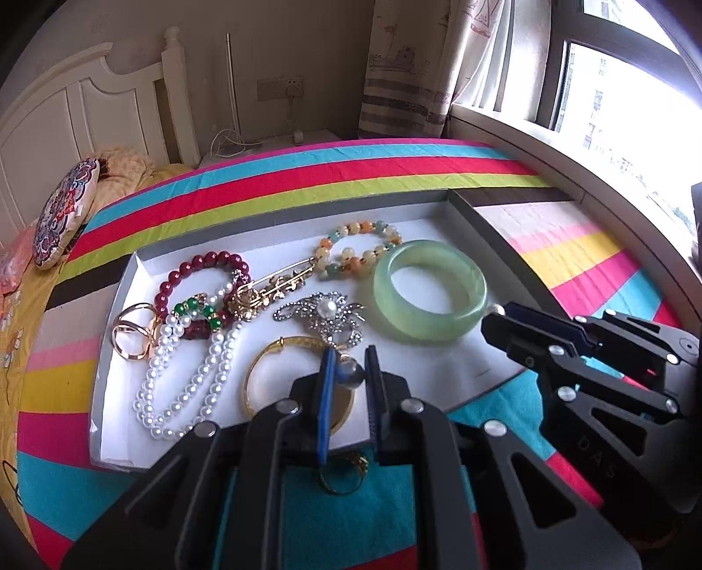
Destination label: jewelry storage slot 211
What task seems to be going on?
Sorting or picking up jewelry
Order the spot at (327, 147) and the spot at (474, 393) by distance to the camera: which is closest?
The spot at (474, 393)
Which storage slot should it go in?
It should go in slot 211.
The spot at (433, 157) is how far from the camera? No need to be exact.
About 15 in
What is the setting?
It is a bedroom by a window, with a brightly striped cloth covering the surface.
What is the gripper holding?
A small, round, greyish pearl-like piece appears to be between the tips of the front gripper.
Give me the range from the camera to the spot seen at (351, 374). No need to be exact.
About 5 in
